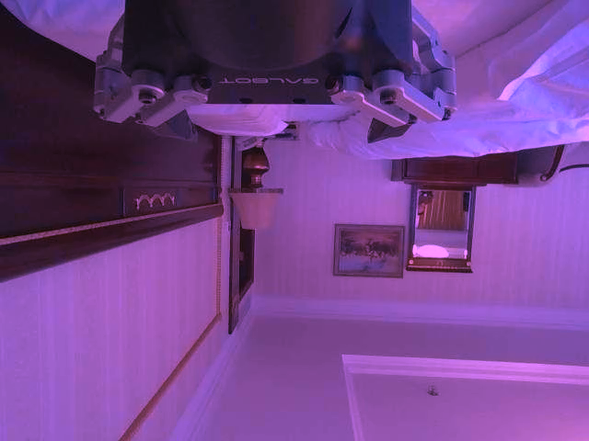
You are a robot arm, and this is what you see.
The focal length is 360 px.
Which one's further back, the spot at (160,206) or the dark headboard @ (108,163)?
The spot at (160,206)
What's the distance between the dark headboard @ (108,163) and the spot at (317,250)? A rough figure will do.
3.0 meters
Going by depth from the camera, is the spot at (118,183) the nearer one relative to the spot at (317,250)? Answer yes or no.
Yes
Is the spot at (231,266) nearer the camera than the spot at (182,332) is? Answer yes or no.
No
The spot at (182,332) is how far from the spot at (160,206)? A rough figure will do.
0.8 meters
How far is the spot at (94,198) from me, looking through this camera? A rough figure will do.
1.0 meters
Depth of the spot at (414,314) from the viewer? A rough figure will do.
4.0 meters
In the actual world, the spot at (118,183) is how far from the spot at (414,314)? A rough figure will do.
3.6 meters
